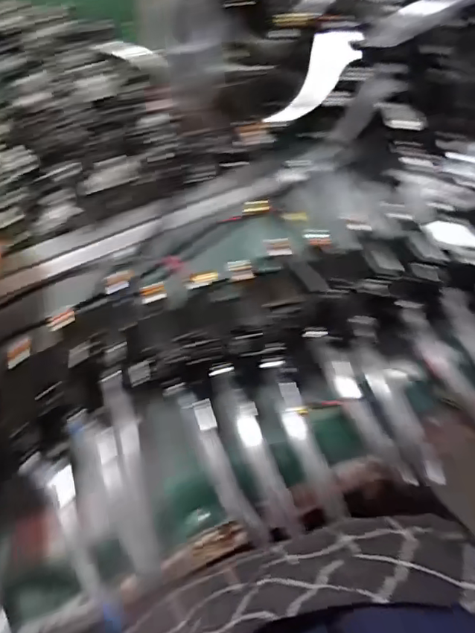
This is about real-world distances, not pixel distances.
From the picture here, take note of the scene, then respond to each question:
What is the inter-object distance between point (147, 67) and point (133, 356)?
339 millimetres

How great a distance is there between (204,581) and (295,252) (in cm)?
29.0

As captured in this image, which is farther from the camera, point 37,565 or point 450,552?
point 37,565

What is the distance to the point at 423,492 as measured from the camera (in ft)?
2.059

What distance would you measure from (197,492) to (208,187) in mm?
298

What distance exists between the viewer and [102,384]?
0.433 metres

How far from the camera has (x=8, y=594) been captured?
1.305 ft

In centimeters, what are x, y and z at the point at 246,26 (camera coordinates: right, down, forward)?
(1.1, -36.4, 60.5)

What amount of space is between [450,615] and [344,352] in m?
0.219

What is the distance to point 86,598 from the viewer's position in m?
0.415

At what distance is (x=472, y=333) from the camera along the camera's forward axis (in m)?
0.503

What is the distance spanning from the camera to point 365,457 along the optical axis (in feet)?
1.533

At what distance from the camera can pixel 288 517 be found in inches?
17.54

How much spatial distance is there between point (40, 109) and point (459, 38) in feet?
1.477

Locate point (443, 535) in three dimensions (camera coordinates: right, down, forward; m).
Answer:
(0.116, 0.124, 0.337)

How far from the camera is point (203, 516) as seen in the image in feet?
1.414

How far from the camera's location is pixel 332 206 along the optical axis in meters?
0.530

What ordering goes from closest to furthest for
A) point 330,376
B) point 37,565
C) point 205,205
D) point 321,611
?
point 321,611
point 37,565
point 330,376
point 205,205

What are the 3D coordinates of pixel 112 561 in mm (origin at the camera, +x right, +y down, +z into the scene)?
(-101, 187, 417)

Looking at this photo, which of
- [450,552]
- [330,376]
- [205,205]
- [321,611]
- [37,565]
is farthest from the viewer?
[205,205]

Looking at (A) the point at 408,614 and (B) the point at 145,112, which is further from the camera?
(B) the point at 145,112

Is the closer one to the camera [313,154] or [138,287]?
[138,287]

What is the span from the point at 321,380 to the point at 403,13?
1.267 feet
